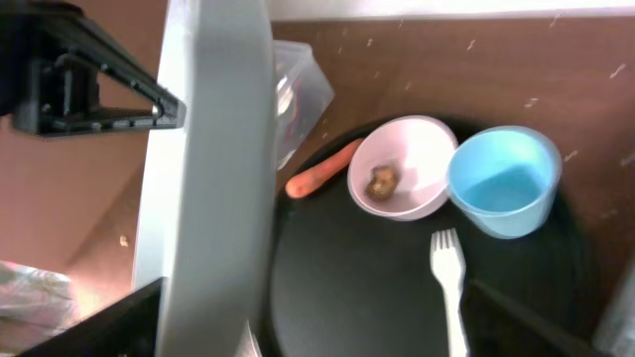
Which way, left or right in the camera's view, would the light blue cup move if kicked on the side turned toward the carrot?
=> right
Should a gripper that must stay clear of the light blue cup avoid moving left from the carrot, as seen by the camera?
=> no
